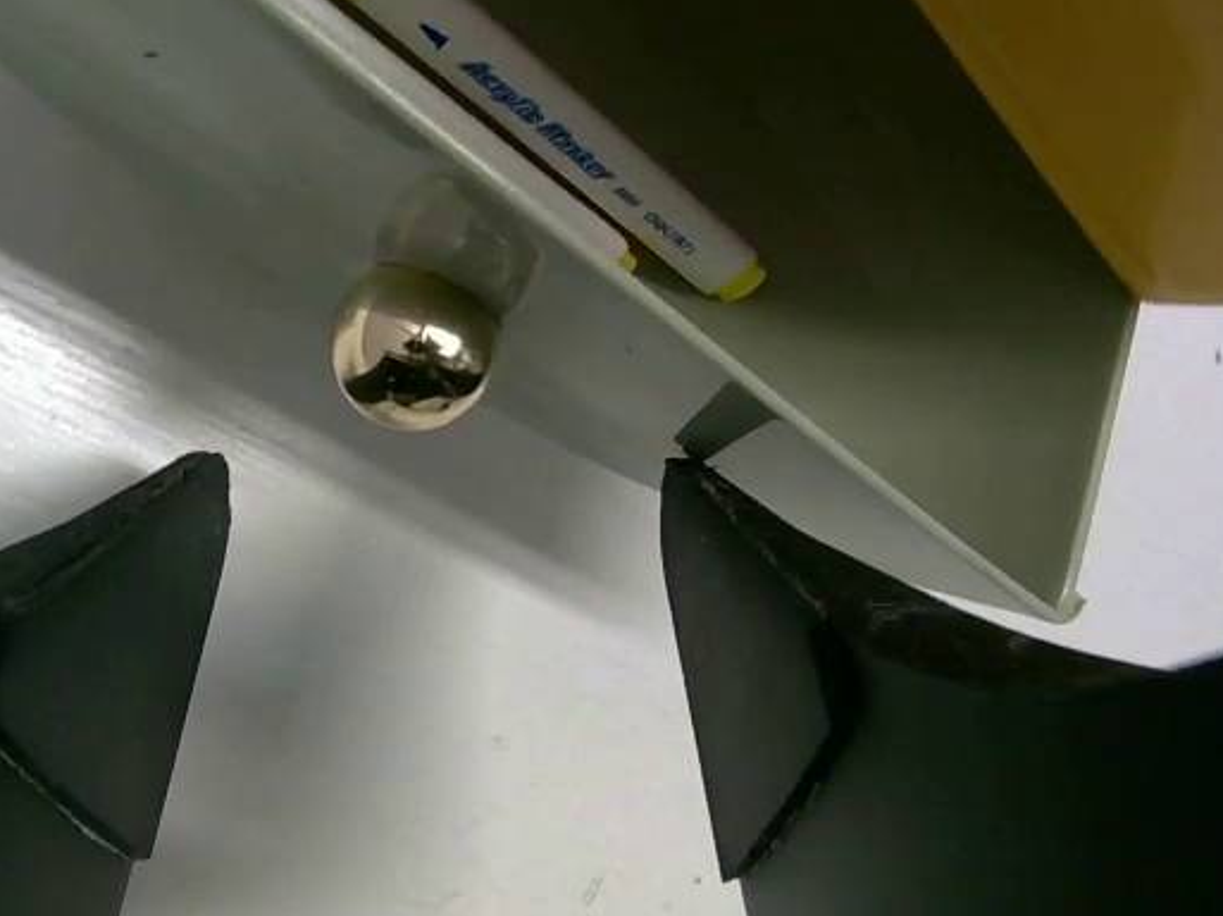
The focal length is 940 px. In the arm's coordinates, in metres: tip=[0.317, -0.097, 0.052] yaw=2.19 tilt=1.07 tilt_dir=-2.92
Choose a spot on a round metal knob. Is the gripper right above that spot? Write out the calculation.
Round metal knob: pixel (413, 339)
Where the gripper would land: (326, 466)
Error right in the picture ≈ -0.020 m (measured in the arm's xy plane; from this camera angle, the point appears right of the landing spot)
Error up in the picture ≈ 0.019 m
Picture right, in the arm's axes = (cos(yaw), sin(yaw)) = (cos(2.19), sin(2.19)) = (-0.580, 0.814)
Picture up, in the arm's axes = (-sin(yaw), cos(yaw)) = (-0.814, -0.580)
Move = error right · picture right + error up · picture up = -0.020 · (-0.580, 0.814) + 0.019 · (-0.814, -0.580) = (-0.004, -0.027) m
Target = tip + move = (0.317, -0.097) + (-0.004, -0.027) = (0.313, -0.124) m
Length of the move = √((-0.004)² + (-0.027)²) = 0.027 m
Lined up (within 0.02 m)? 0.027 ≥ 0.02, so no
